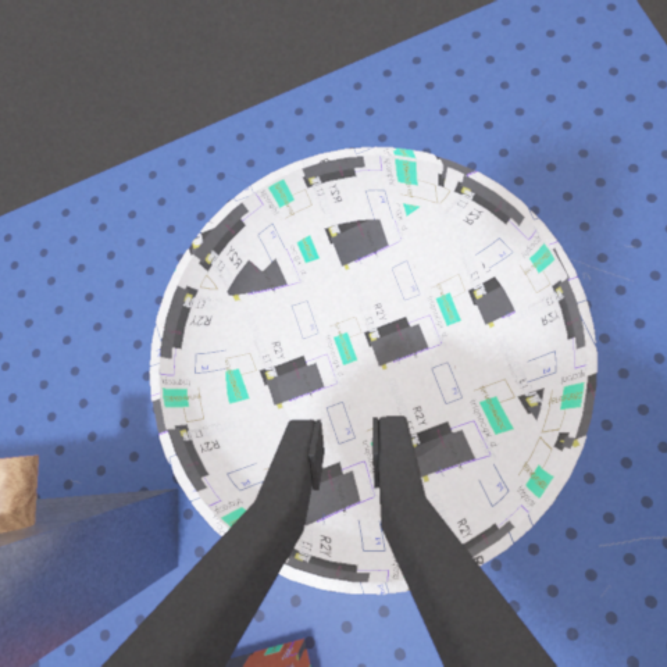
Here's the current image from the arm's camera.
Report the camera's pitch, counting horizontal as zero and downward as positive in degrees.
75°

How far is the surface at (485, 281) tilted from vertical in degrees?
52°

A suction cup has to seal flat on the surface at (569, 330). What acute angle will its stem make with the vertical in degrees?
81°

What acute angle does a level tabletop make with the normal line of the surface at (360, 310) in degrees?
90°

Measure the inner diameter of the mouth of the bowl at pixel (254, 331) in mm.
171 mm

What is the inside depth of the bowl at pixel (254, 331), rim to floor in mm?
49 mm

